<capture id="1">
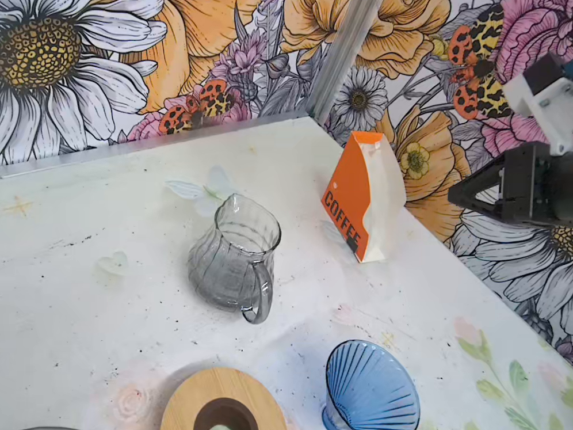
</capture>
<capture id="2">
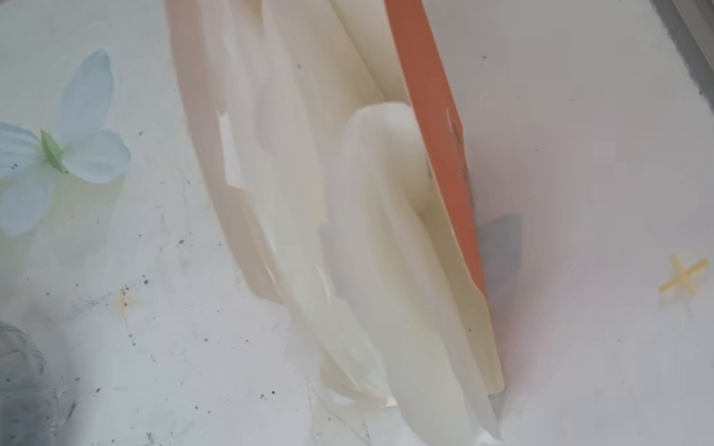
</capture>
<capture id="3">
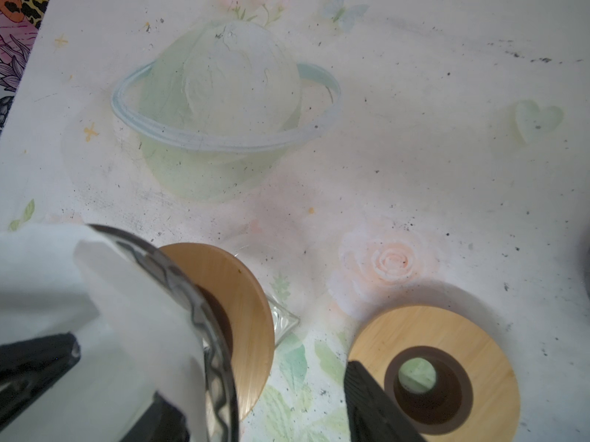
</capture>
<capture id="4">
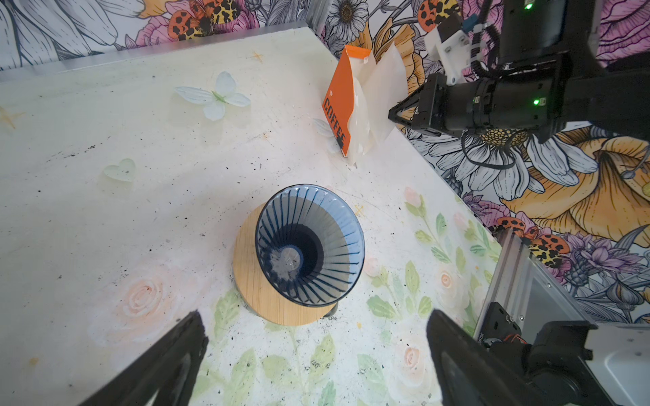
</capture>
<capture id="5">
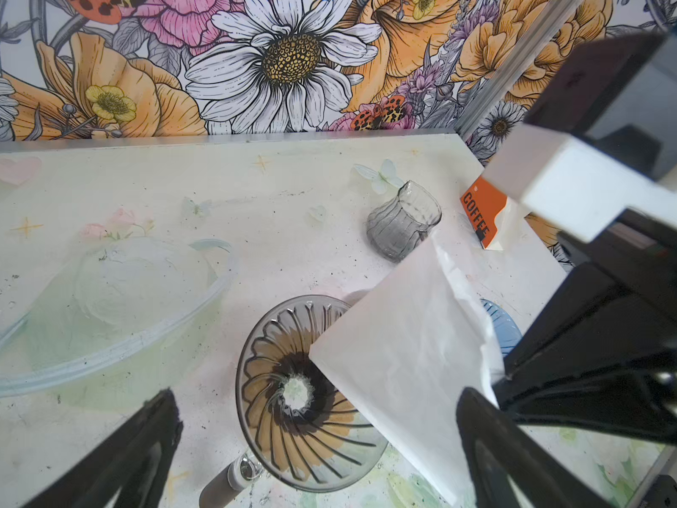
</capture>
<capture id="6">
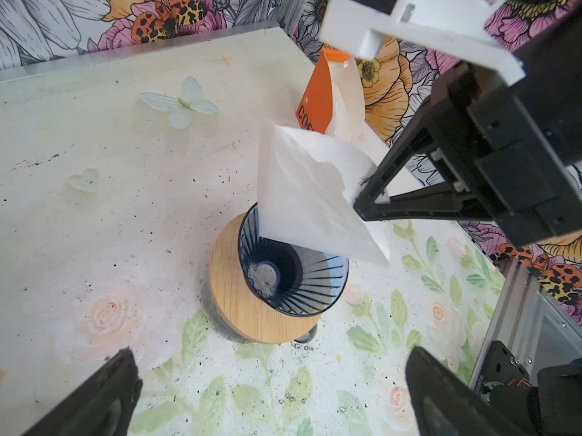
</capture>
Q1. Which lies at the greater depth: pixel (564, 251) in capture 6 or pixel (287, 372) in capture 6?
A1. pixel (564, 251) in capture 6

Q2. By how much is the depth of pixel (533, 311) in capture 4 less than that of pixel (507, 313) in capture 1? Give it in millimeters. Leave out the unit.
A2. 171

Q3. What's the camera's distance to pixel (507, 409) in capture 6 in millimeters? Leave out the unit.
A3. 380

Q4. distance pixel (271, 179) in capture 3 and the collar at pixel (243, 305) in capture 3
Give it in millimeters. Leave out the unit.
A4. 155

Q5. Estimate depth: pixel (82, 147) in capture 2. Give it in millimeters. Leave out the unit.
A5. 303

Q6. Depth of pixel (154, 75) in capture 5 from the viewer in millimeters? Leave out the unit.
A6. 399

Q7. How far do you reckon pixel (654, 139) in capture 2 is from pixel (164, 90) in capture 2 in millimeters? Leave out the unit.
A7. 269

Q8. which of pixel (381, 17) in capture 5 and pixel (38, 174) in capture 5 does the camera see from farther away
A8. pixel (381, 17) in capture 5

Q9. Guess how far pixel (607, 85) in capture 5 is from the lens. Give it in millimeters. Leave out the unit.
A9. 73

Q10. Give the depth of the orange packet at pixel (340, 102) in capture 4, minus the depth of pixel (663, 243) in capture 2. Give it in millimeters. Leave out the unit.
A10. 241

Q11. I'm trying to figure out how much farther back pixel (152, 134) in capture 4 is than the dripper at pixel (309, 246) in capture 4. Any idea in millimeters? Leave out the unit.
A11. 90

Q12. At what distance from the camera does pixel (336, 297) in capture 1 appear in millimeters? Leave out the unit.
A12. 532

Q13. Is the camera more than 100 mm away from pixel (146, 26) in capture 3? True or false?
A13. True

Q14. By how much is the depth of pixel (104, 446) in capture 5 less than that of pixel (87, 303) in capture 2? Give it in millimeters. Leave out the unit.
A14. 201

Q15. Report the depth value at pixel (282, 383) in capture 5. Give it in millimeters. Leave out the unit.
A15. 235

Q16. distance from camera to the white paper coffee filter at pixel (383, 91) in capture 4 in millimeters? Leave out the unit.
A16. 385

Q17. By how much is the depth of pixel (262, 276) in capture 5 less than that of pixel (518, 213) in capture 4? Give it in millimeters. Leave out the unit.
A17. 139

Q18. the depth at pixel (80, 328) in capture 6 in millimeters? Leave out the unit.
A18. 268

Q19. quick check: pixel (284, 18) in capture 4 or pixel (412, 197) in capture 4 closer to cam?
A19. pixel (412, 197) in capture 4

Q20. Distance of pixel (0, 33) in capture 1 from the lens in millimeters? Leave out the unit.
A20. 405

